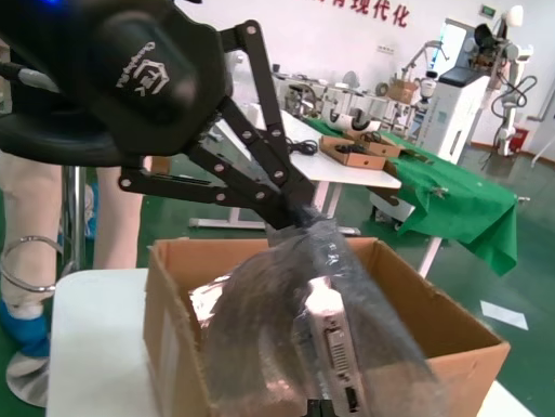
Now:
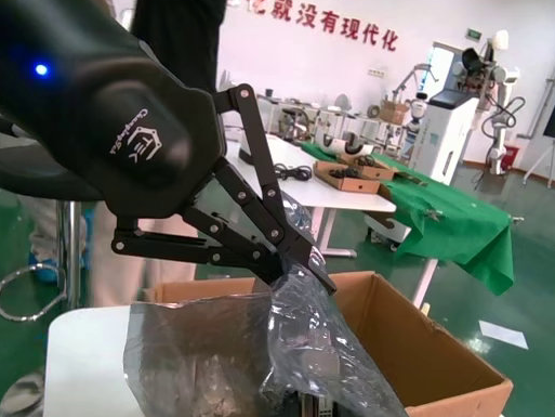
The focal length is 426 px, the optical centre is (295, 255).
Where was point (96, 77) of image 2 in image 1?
[104, 5]
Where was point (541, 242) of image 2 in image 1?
[546, 225]
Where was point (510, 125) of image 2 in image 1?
[520, 104]
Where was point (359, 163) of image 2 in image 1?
[366, 139]
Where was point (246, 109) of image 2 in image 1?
[253, 48]
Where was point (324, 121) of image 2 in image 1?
[331, 99]
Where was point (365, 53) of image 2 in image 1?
[375, 29]
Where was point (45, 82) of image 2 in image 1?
[52, 8]
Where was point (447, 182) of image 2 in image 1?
[454, 161]
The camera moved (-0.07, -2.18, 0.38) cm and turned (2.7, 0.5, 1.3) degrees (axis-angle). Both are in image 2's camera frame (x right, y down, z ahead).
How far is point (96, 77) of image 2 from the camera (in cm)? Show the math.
In image 1: (104, 5)
Lens distortion: small
Without the rotation = (104, 5) rotated by (-2.7, -0.5, -1.3) degrees = (99, 35)
Shift in y = 35 - 77 = -42 px
Pixels from centre = 35 - 255 = -220 px
Depth = (focal length · move down - pixels from centre · move ahead) / shift = (426 · (-2.18) - (-220) · 0.38) / (-42) = (-928.68 - (-83.6)) / (-42) = -845.08 / (-42) = 20.1 cm
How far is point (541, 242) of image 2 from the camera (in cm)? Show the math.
In image 1: (546, 225)
Lens distortion: small
Without the rotation = (546, 225) rotated by (-2.7, -0.5, -1.3) degrees = (540, 240)
Shift in y = 240 - 242 = -2 px, too small to triangulate
Depth ≈ 429.6 cm
